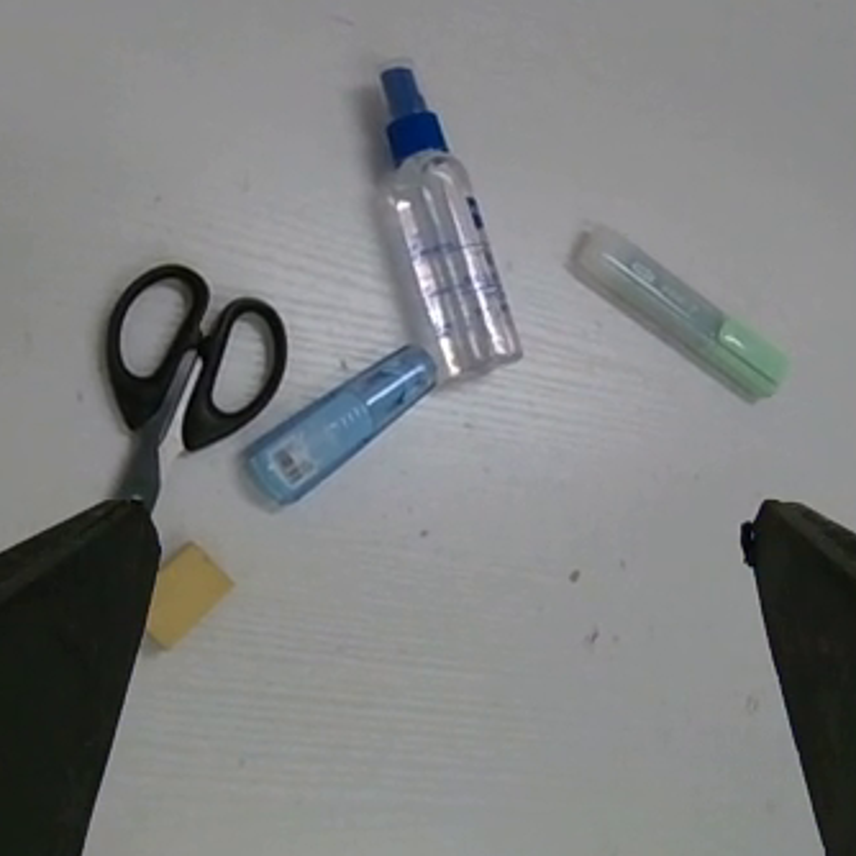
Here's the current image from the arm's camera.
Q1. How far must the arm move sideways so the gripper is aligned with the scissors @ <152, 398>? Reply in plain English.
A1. That's 11.4 cm to the left.

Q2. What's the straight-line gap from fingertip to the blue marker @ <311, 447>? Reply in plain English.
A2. 22.7 cm.

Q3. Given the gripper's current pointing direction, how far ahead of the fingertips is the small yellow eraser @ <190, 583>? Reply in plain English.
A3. It's 9.0 cm.

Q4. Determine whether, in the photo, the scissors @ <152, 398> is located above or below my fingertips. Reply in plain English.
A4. In the photo, the scissors @ <152, 398> is above the fingertips.

